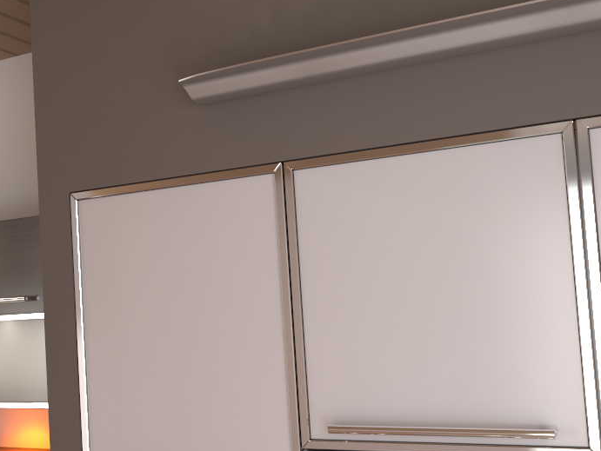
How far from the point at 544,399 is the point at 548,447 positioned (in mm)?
90

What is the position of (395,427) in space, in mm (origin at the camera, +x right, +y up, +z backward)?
(191, -408, -1563)

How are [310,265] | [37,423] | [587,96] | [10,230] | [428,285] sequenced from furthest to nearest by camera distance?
1. [37,423]
2. [10,230]
3. [310,265]
4. [428,285]
5. [587,96]

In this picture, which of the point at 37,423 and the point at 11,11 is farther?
the point at 37,423

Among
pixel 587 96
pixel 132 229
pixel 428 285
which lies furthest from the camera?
pixel 132 229

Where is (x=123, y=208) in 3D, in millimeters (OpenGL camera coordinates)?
(-437, 41, -1887)

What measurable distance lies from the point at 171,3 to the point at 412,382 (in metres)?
1.05

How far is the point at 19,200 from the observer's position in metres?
2.78

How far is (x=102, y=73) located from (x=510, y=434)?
4.15 ft

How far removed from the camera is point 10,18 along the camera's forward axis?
246 cm

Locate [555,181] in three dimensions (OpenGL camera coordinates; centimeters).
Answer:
(48, 8, -150)

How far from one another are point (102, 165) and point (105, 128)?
94 mm

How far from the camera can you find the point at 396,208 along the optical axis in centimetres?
162

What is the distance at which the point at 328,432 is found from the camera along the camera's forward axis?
1614mm

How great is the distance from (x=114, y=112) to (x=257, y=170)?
0.43 meters

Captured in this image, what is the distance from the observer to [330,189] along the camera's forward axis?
5.51 ft

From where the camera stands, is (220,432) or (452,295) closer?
(452,295)

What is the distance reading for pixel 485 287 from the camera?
1.54m

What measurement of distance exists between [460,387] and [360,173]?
0.49 meters

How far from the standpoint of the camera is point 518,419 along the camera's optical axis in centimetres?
150

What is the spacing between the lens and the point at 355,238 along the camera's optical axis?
165cm

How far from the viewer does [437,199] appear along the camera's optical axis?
62.5 inches

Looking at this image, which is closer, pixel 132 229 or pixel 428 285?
pixel 428 285
